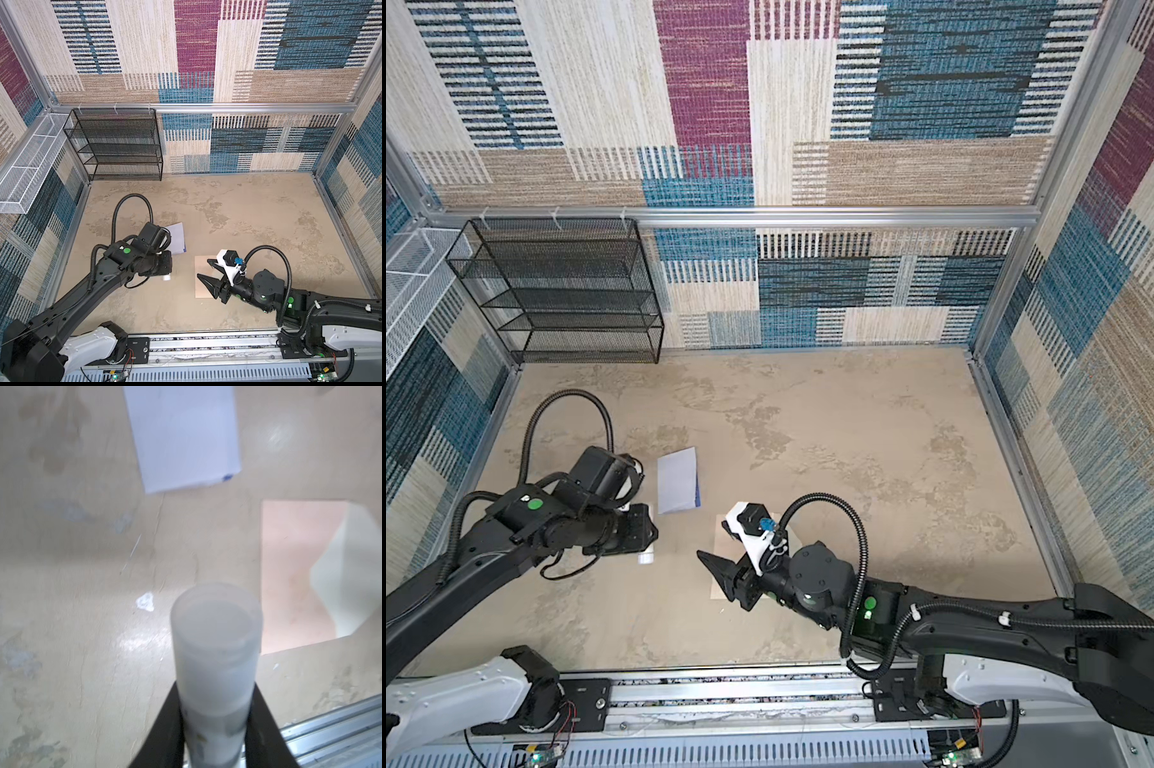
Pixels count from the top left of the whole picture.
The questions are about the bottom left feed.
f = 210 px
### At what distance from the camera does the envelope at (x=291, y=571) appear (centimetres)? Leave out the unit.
23.2

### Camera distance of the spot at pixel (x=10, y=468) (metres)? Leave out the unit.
0.175

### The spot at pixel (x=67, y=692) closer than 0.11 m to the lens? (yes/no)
No.

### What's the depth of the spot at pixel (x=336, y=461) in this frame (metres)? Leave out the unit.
0.221

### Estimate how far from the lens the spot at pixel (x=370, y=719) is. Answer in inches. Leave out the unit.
11.8

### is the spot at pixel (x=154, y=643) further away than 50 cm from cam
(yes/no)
No.

